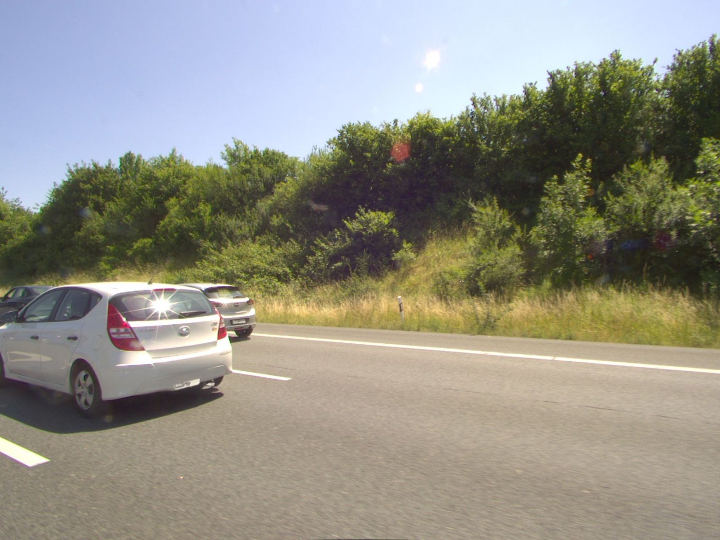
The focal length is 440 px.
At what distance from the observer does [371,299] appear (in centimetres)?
1541

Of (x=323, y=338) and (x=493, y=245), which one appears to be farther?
(x=493, y=245)

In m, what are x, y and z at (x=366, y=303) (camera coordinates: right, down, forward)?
(0.21, 1.16, 15.68)

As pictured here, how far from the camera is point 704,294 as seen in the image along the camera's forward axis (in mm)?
14056

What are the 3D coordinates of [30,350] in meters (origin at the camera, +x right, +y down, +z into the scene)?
(-4.21, 0.99, 5.64)

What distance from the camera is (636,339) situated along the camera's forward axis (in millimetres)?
10471

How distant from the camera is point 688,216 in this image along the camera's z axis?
14838mm

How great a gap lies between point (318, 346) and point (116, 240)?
3521 cm

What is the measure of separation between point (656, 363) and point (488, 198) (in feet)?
50.4

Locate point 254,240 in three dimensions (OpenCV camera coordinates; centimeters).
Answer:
(-740, -199, 3080)

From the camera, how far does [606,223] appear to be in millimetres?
18298

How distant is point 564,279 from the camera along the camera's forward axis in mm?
16155

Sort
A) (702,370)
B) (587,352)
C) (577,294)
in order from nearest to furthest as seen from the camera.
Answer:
(702,370), (587,352), (577,294)

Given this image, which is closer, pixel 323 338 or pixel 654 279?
pixel 323 338

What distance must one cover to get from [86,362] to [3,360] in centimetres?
224

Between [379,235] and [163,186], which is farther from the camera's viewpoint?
[163,186]

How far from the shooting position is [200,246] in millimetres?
32053

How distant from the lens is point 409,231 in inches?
961

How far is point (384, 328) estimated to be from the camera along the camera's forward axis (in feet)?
46.0

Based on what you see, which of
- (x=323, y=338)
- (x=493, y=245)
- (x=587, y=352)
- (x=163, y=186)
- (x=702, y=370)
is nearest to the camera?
(x=702, y=370)

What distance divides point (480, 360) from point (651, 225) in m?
11.0

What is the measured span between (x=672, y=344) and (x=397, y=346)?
6.28 meters

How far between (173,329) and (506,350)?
6.92 meters
